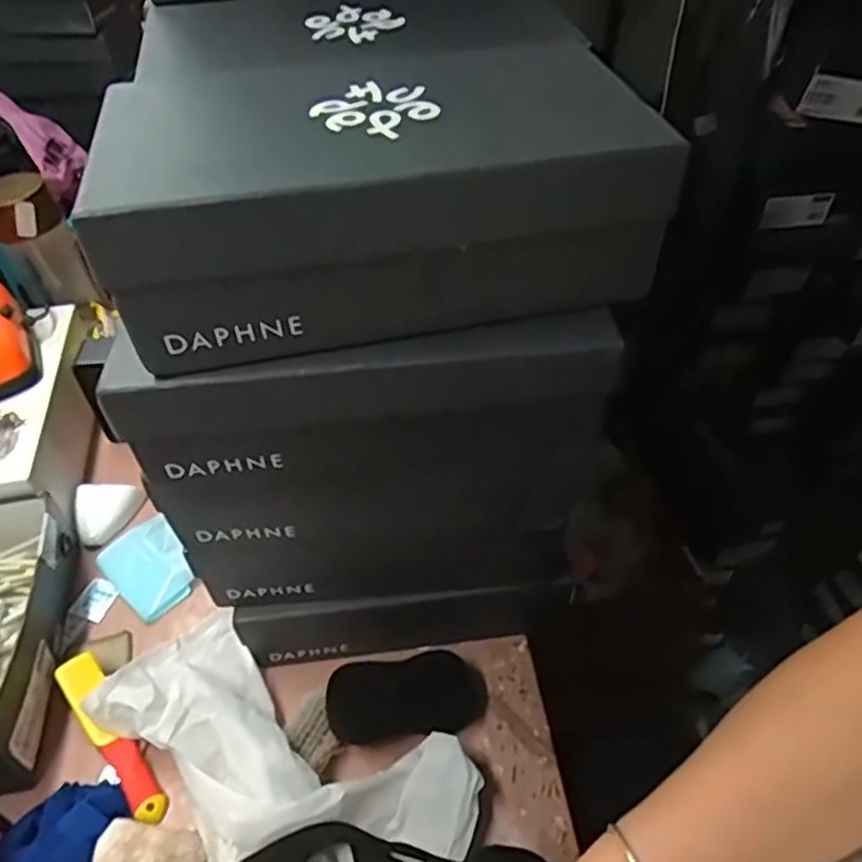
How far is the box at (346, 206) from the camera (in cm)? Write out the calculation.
Edge pixels: (77, 230), (684, 175)
True span ≈ 36.3 cm
Span in the image = √((684 - 77)² + (230 - 175)²) = 609 px
Focal length ≈ 700 px
Depth = focal length · true span / span in the image = 700 · 36.3 / 609 = 41.7 cm
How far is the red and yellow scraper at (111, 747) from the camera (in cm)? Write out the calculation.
Edge pixels: (70, 658), (157, 823)
True span ≈ 16.1 cm
Span in the image = √((157 - 70)² + (823 - 658)²) = 187 px
Depth = focal length · true span / span in the image = 700 · 16.1 / 187 = 60.3 cm
